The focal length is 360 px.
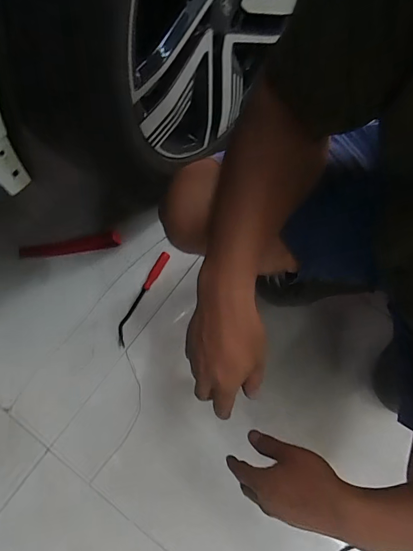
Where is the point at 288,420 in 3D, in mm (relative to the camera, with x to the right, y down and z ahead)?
(156, 275, 679)

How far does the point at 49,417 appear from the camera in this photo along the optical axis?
0.669m

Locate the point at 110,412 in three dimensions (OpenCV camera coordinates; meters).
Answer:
(-0.183, 0.262, 0.684)

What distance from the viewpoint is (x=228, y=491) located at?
2.098 feet

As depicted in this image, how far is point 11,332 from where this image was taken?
0.733 m

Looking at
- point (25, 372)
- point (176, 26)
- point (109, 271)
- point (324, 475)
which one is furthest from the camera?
point (109, 271)

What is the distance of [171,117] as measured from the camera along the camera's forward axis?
2.046ft

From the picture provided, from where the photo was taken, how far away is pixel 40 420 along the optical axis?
2.188 feet

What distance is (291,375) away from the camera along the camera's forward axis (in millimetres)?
712

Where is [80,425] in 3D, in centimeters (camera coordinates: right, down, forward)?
(-23.5, 28.0, 66.9)

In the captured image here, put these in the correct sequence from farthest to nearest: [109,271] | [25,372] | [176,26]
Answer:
[109,271] → [25,372] → [176,26]

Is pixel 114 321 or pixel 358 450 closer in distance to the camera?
pixel 358 450

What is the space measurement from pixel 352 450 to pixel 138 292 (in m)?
0.515

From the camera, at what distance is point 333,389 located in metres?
0.697

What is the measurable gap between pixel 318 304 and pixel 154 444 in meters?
0.433

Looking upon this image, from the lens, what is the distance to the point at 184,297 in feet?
2.487

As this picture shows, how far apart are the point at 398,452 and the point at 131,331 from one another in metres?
0.547

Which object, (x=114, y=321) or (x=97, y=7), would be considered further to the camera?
(x=114, y=321)

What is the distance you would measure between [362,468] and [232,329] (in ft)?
1.554

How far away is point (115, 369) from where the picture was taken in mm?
716

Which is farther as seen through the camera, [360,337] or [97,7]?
[360,337]

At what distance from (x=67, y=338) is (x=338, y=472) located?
0.572 m

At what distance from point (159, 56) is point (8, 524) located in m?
0.801
